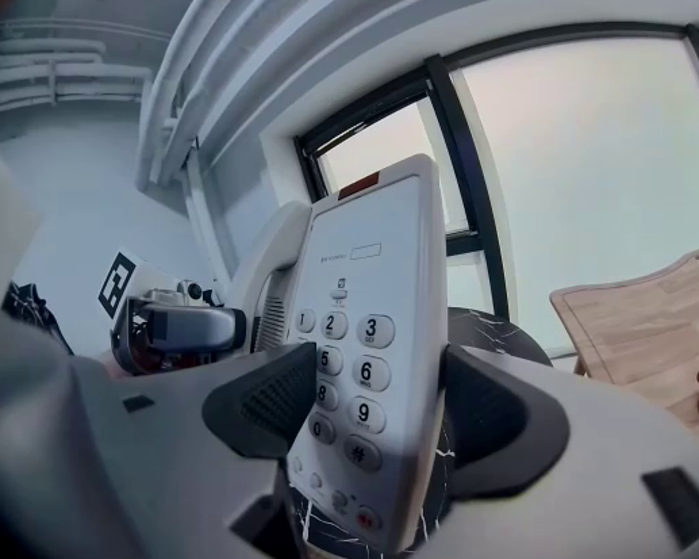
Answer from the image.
- distance the phone @ (369, 356) to point (506, 209): 102.2cm
- depth reading for the phone @ (369, 356): 9.1cm
- which farther point (545, 325) or point (292, 290): point (545, 325)
- 3D dist point (402, 414) to point (239, 229): 158.3cm
